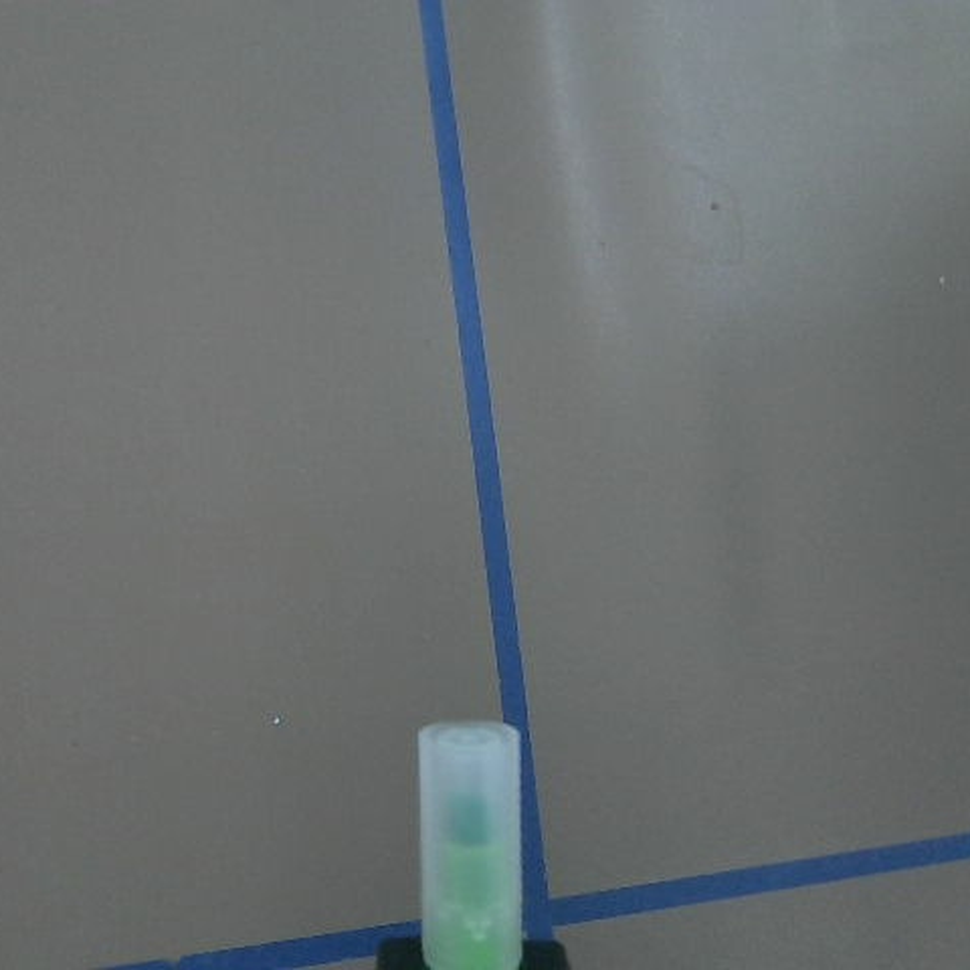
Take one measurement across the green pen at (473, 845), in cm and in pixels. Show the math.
Real size ≈ 1.6 cm
Opposite edges: (420, 847), (519, 845)
Apparent size = √((519 − 420)² + (847 − 845)²) = 99 px
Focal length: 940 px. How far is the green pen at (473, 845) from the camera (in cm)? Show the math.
Distance = focal length × real size ÷ apparent size = 940 × 1.6 ÷ 99 = 15.2 cm
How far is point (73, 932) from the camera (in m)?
0.331
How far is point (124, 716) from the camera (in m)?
0.346
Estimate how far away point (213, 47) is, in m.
0.399
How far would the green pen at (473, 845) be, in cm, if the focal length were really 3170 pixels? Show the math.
Distance = focal length × real size ÷ apparent size = 3170 × 1.6 ÷ 99 = 51.2 cm
